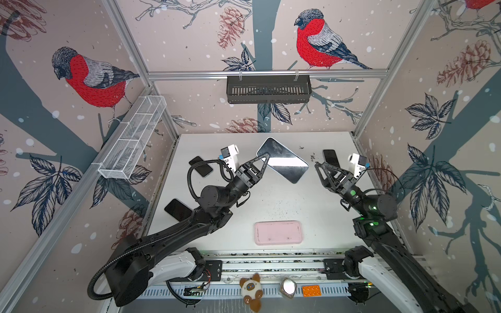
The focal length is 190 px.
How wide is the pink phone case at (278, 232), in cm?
9.3
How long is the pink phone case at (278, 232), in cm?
20.5
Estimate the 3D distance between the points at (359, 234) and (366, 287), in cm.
30.6
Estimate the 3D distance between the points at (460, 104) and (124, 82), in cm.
127.5
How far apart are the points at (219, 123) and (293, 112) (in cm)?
48.2
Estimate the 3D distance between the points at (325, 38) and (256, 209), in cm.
86.0
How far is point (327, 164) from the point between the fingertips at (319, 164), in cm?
4.0
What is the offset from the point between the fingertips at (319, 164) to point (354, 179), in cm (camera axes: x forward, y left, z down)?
-5.7, -8.3, 4.2
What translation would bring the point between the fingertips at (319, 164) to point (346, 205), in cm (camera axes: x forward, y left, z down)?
-1.5, -8.0, 12.8
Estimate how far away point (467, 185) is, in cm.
60.0
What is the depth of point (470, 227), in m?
0.593
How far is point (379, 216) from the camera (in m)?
0.511
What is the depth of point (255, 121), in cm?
122.6
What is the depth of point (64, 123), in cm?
57.3
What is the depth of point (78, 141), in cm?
62.3
